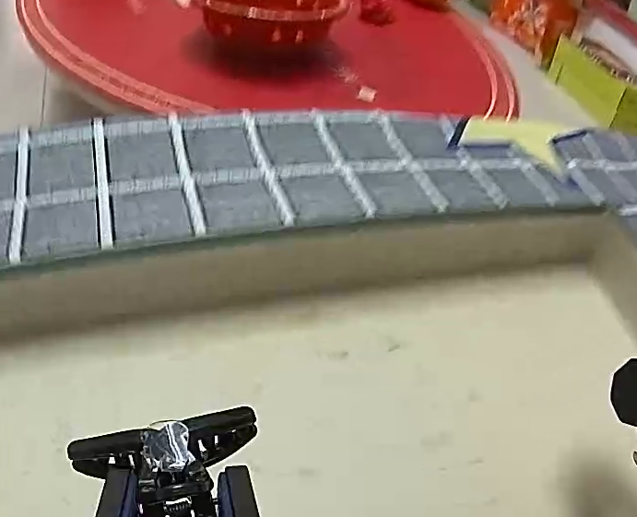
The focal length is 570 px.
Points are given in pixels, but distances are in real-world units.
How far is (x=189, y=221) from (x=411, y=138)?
0.471ft

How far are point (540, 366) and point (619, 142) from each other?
25.1 centimetres

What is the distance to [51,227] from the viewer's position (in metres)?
0.225

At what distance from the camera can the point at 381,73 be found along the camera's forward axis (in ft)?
2.100

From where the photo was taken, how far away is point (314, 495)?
0.518 ft

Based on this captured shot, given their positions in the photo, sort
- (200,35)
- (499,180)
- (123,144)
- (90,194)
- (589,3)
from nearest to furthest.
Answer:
1. (90,194)
2. (123,144)
3. (499,180)
4. (200,35)
5. (589,3)

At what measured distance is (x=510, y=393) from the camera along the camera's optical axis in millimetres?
199

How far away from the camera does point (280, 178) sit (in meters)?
0.271

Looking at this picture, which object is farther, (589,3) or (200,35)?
(589,3)

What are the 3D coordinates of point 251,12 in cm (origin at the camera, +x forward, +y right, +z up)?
(53.9, -5.6, 25.1)

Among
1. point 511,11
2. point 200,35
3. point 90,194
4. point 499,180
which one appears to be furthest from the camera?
point 511,11

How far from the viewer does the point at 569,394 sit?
8.06 inches

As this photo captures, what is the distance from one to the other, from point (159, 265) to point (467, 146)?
21.3cm

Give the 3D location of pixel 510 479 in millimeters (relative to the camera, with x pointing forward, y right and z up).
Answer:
(174, 68, -70)

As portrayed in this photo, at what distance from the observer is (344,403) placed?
18.3cm

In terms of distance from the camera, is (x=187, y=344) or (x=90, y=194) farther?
(x=90, y=194)

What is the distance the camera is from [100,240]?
8.83 inches

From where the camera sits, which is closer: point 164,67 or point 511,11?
point 164,67

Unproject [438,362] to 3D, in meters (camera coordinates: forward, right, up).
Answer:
(0.202, 0.044, -0.036)

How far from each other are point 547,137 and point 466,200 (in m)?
0.116

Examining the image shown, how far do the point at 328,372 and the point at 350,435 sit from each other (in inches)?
0.96

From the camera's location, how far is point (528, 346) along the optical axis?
0.713ft

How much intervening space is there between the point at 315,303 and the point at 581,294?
13.1cm
